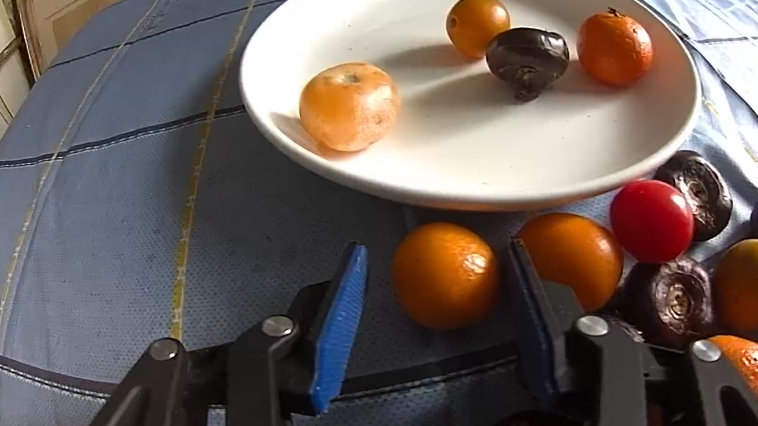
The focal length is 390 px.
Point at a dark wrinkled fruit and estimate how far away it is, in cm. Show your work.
Position in the image: (523, 57)
Endpoints: (505, 30), (553, 83)
Size in pixels = sqrt((553 - 505)**2 + (83 - 30)**2) = 72 px
Actual size ~ 3.6 cm
Depth = focal length * actual size / size in pixels = 390 * 3.6 / 72 = 19.5 cm
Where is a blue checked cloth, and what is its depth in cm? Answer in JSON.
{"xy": [134, 213], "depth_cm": 16.4}
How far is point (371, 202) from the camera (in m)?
0.169
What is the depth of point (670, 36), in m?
0.205
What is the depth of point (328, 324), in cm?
7.9
